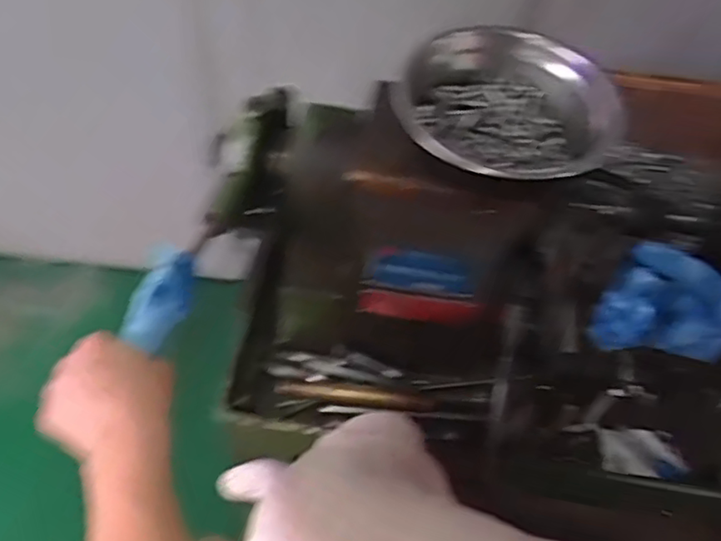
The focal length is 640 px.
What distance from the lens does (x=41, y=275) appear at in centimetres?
149.1

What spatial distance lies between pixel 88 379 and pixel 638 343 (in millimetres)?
408

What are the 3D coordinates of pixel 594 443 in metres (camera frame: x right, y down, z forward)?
(0.252, 0.187, 0.693)

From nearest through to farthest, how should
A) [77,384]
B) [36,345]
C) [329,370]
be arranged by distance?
[77,384] → [329,370] → [36,345]

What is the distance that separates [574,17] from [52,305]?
4.233 ft

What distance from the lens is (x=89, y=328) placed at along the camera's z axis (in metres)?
1.459

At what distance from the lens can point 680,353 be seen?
1.707 feet

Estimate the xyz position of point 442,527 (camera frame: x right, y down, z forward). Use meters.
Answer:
(0.055, 0.173, 0.431)

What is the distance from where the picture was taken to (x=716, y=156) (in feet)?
2.741

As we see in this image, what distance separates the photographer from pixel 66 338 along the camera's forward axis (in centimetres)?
145.9

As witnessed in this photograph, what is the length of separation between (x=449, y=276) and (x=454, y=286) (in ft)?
0.043

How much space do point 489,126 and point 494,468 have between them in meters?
0.350

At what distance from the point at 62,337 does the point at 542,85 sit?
1.273m

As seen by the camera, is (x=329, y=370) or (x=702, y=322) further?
(x=329, y=370)

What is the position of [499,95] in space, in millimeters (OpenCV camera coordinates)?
(118, -149, 544)

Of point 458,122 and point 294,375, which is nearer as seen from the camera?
point 458,122

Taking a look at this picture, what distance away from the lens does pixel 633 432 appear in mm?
698

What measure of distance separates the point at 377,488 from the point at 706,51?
2.377ft

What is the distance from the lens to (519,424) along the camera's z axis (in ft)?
2.272

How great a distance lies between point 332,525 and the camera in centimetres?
40.2

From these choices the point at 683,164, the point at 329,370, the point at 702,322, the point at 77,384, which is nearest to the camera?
the point at 77,384

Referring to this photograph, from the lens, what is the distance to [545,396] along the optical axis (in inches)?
28.47

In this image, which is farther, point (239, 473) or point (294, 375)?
point (294, 375)
